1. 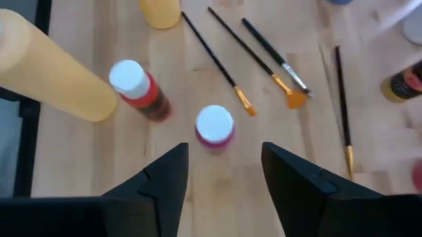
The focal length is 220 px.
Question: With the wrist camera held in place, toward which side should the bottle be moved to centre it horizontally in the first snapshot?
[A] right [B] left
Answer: A

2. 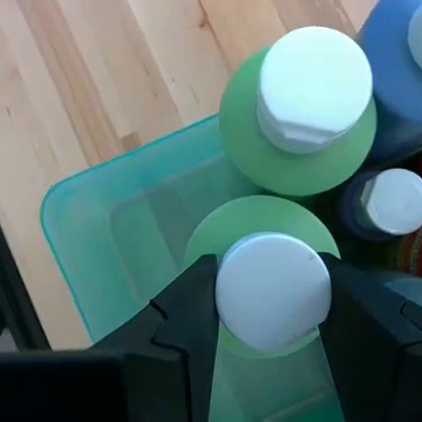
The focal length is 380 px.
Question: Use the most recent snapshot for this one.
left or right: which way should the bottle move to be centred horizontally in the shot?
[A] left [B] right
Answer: A

